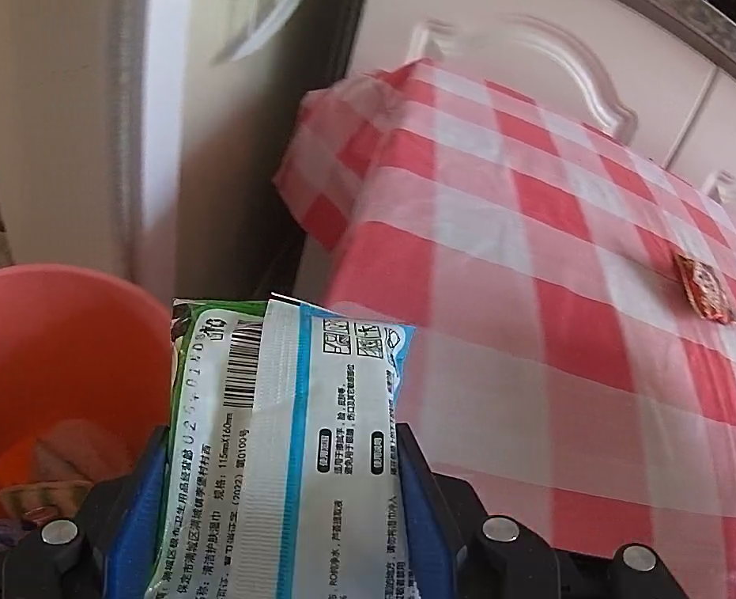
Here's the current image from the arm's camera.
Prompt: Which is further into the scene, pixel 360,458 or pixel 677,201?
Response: pixel 677,201

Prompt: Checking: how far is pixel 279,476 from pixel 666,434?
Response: 0.191 m

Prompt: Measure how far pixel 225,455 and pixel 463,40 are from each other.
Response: 0.509 m

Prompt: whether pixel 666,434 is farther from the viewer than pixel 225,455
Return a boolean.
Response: true

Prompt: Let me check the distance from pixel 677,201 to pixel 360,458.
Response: 0.458 m

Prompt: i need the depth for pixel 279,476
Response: 0.100 m

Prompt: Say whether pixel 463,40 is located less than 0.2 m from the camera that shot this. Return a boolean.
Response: false

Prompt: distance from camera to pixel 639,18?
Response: 0.402 m

